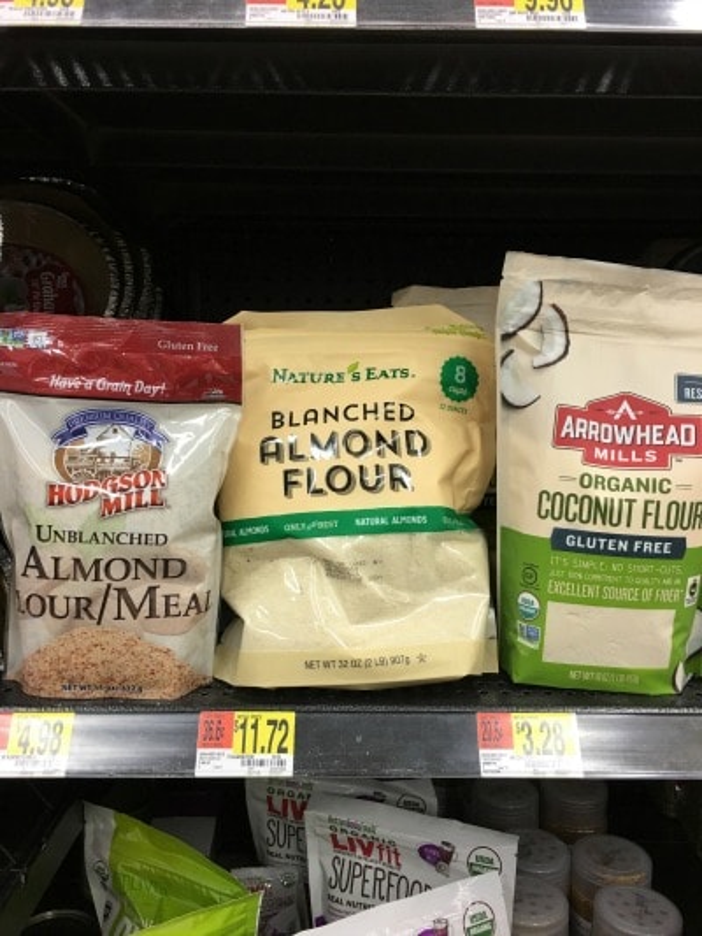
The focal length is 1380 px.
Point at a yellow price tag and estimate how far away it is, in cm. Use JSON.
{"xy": [41, 734], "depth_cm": 89.5}
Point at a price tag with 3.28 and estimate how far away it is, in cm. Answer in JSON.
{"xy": [529, 743], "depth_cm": 89.3}
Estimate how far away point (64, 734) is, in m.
0.90
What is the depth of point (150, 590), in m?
0.93
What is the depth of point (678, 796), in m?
1.22
